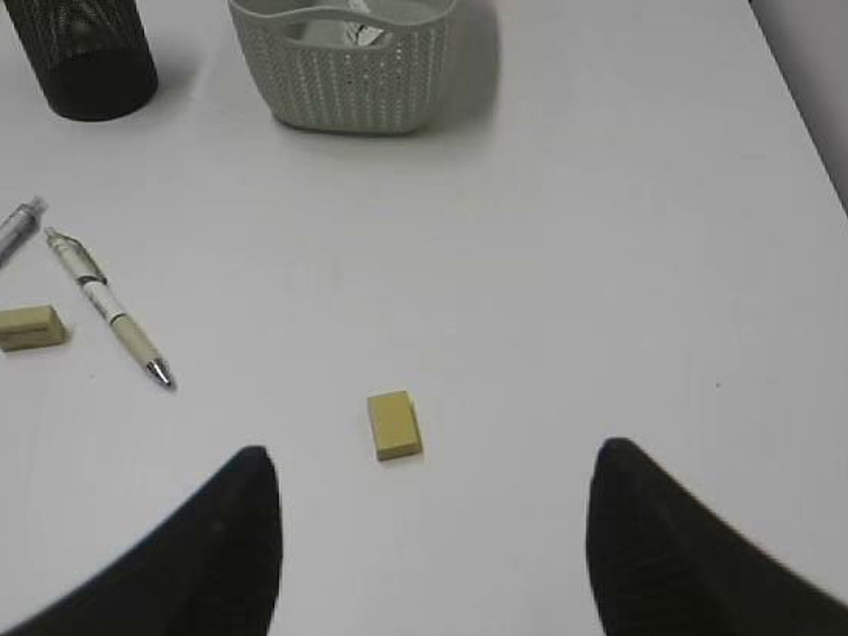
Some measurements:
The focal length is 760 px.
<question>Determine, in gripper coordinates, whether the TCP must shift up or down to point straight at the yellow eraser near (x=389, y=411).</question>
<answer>down</answer>
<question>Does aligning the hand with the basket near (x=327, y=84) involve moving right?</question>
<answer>no</answer>
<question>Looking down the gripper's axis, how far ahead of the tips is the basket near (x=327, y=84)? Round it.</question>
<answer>41 cm</answer>
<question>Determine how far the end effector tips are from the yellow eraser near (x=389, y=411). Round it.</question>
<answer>26 cm</answer>
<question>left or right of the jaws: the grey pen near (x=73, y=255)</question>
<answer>left</answer>
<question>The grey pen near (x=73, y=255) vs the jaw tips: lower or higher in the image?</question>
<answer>higher</answer>
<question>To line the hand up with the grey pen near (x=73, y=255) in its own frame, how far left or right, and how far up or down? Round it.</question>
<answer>left 21 cm / down 6 cm</answer>
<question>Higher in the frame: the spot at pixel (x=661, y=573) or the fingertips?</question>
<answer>the fingertips</answer>
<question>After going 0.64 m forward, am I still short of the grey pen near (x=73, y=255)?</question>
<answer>no</answer>
